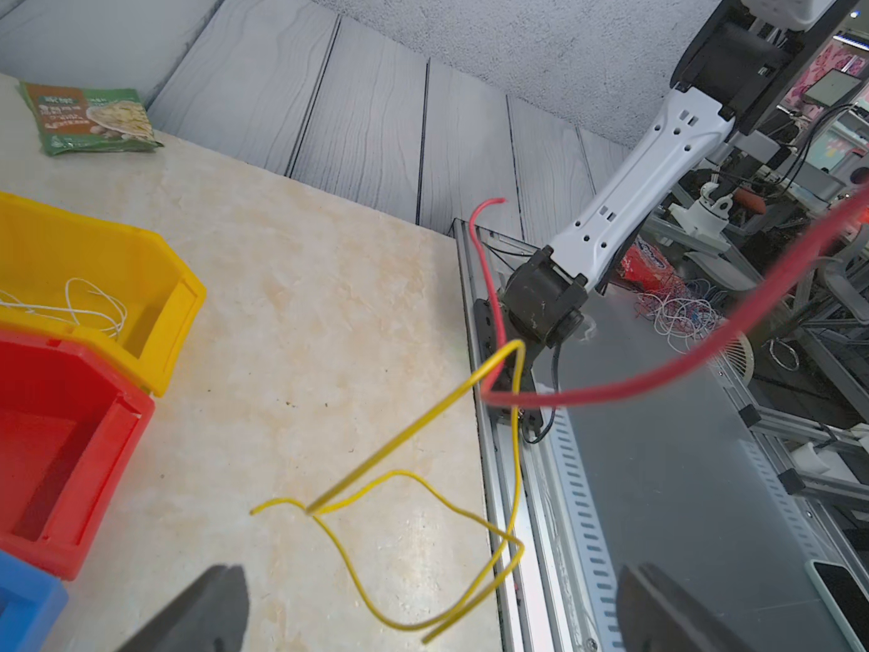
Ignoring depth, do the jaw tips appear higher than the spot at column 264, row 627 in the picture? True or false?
True
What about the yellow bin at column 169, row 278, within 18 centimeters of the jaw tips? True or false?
False
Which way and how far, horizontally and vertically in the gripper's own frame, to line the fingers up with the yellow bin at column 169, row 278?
Left 22.7 centimeters and down 3.9 centimeters
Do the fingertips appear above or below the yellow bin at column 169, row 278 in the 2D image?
Below
